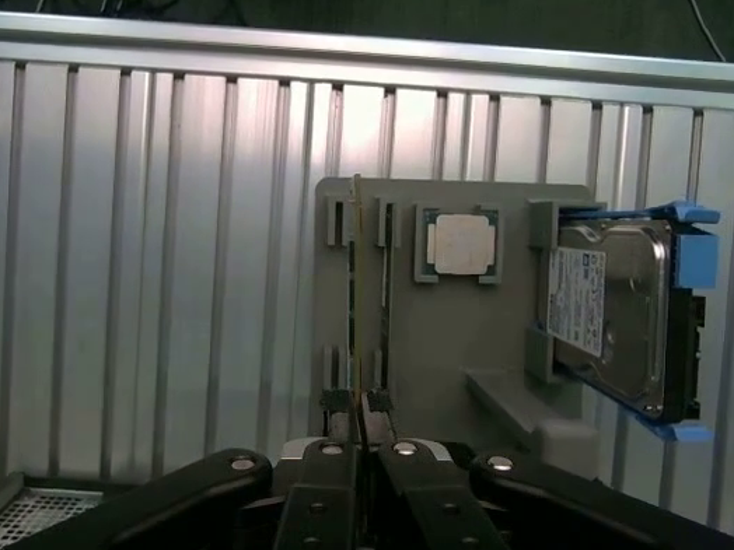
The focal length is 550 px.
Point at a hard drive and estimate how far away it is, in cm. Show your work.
Pixel: (622, 326)
Edge pixels: (621, 402), (629, 220)
Size in pixels = sqrt((629 - 621)**2 + (402 - 220)**2) = 182 px
Real size ~ 10.0 cm
Depth = focal length * real size / size in pixels = 550 * 10.0 / 182 = 30.2 cm
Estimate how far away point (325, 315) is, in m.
0.41
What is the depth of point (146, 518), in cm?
8.2
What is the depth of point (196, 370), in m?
0.42
